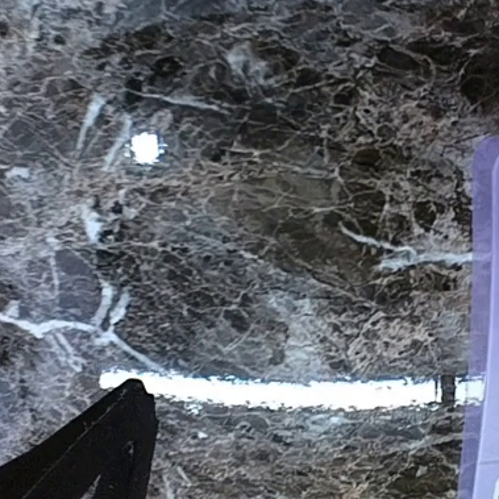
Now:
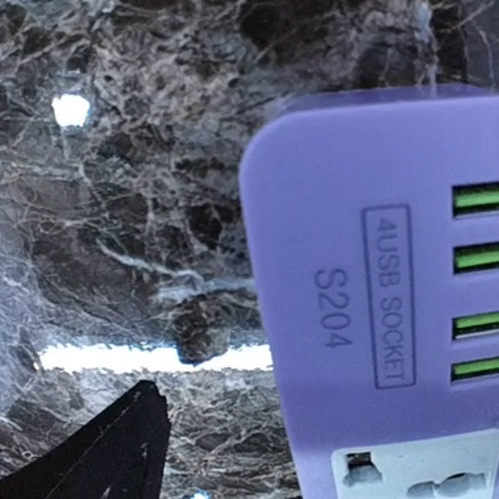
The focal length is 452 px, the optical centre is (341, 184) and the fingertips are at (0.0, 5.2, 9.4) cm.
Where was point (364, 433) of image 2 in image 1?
out of view
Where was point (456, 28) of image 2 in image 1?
out of view
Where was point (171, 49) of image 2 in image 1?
[415, 97]
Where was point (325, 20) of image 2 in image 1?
out of view
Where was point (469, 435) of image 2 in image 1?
out of view
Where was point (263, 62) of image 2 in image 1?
[474, 112]
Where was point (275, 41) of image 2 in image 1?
[481, 100]
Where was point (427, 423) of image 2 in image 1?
out of view
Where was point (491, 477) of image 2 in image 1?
out of view
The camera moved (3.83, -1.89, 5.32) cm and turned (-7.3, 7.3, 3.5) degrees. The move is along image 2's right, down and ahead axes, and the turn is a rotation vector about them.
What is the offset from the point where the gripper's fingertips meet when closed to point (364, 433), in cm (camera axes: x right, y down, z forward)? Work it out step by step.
Match in image 1: out of view, so can't triangulate
Depth: about 7.4 cm
Right of the camera: about 0.4 cm
Down from the camera: about 4.6 cm
Offset = (right, down, depth) - fingertips = (0.4, 4.6, 7.4) - (0.0, 5.2, 9.4) = (0.4, -0.6, -2.0) cm
Would closing now pinch that exact spot? maybe
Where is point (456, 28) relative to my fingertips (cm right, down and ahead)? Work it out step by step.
Match in image 1: out of view, so can't triangulate
Depth: about 8.6 cm
Right of the camera: about 2.3 cm
Down from the camera: about -3.2 cm
Offset = (right, down, depth) - fingertips = (2.3, -3.2, 8.6) - (0.0, 5.2, 9.4) = (2.3, -8.4, -0.8) cm
Would closing now pinch that exact spot? no
